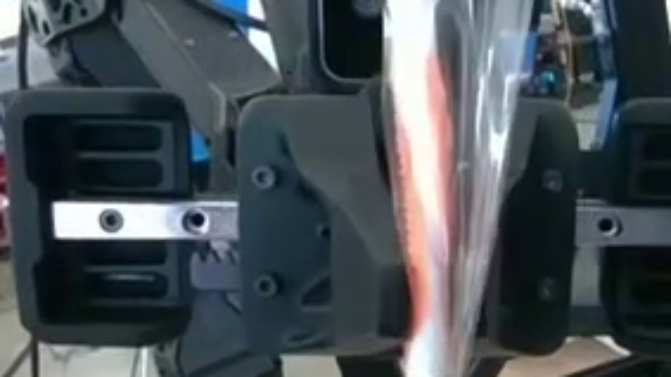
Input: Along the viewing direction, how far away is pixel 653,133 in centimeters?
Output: 18.4
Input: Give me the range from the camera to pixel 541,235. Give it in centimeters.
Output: 17.2
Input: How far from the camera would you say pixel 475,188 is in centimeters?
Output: 12.2
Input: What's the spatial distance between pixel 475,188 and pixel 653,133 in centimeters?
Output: 8.3
